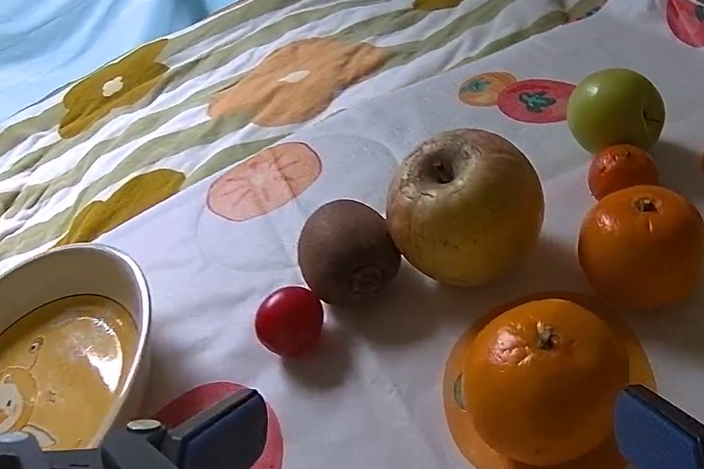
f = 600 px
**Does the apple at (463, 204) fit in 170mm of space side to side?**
yep

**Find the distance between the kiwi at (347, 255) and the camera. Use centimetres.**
27.4cm

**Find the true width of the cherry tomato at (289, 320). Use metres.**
0.033m

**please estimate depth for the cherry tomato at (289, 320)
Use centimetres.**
26.5cm

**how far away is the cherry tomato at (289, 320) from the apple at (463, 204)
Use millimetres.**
94mm

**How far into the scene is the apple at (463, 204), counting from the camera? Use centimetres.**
24.9cm

